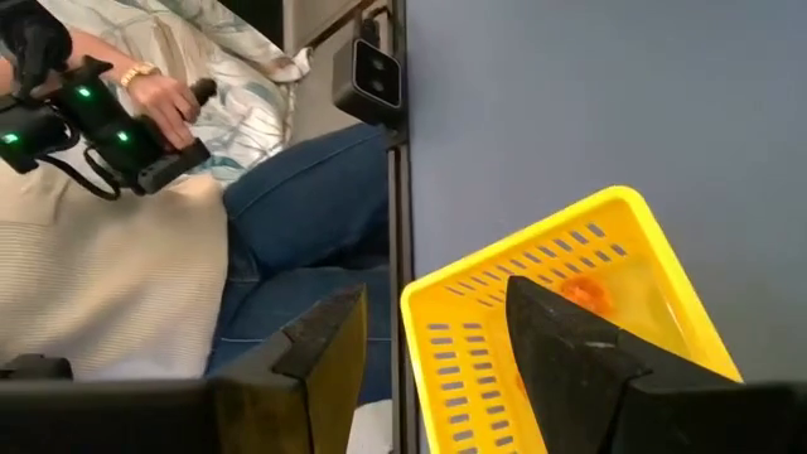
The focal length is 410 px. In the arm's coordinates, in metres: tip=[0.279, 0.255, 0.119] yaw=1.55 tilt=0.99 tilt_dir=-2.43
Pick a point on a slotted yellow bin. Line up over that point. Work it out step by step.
Slotted yellow bin: at (593, 252)
Going straight down, the gripper lands at: (608, 322)
Error right in the picture: about 0.006 m (measured in the arm's xy plane; from this camera angle, the point appears left of the landing spot)
Error up in the picture: about 0.028 m
Picture right, in the arm's axes = (cos(yaw), sin(yaw)) = (cos(1.55), sin(1.55)) = (0.021, 1.000)
Picture up, in the arm's axes = (-sin(yaw), cos(yaw)) = (-1.000, 0.021)
Move = error right * picture right + error up * picture up = 0.006 * (0.021, 1.000) + 0.028 * (-1.000, 0.021) = (-0.028, 0.007) m
New position = tip + move = (0.279, 0.255) + (-0.028, 0.007) = (0.251, 0.262) m
Length of the move = sqrt((-0.028)^2 + 0.007^2) = 0.029 m
Lined up already (within 0.02 m)? 0.029 >= 0.02, so no
